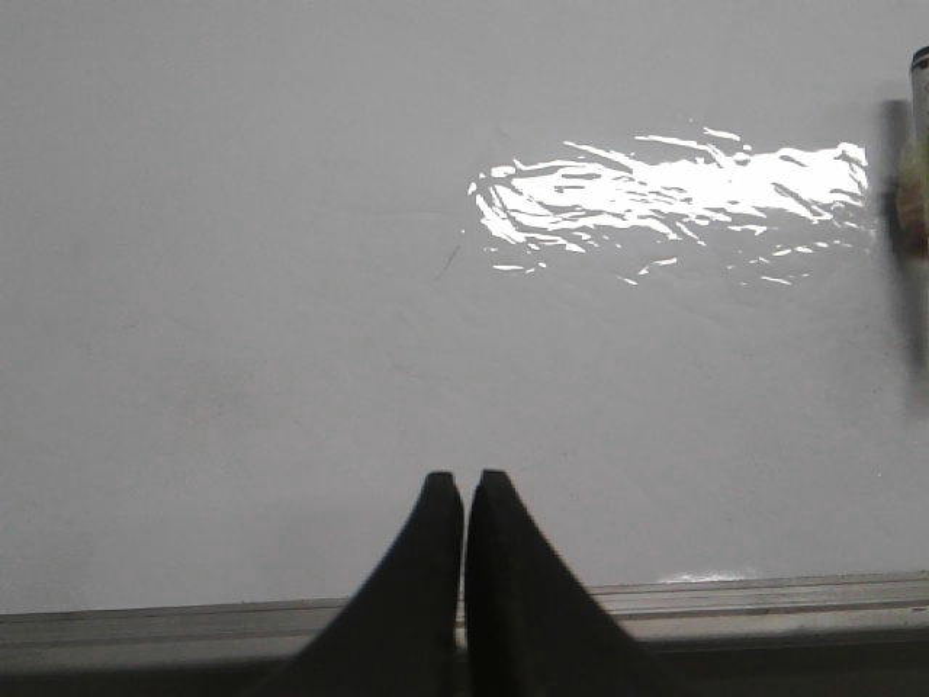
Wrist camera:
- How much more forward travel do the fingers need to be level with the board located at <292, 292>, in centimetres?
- 17.2 centimetres from the fingertips.
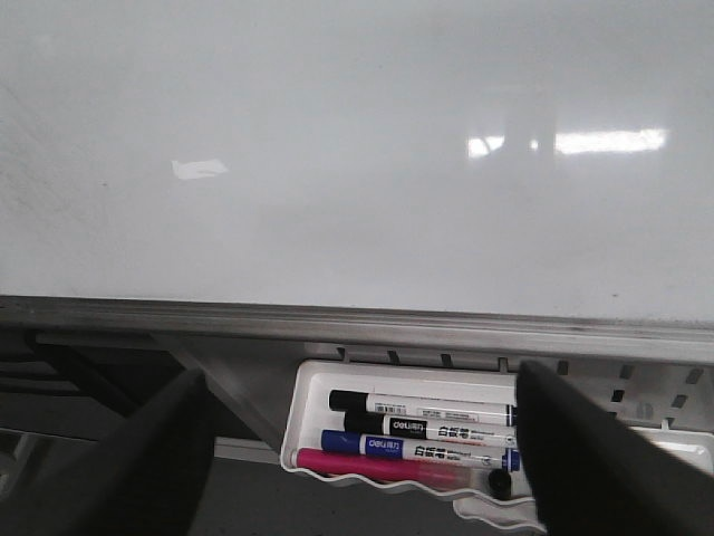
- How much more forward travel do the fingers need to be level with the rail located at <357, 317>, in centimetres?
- 16.2 centimetres from the fingertips.
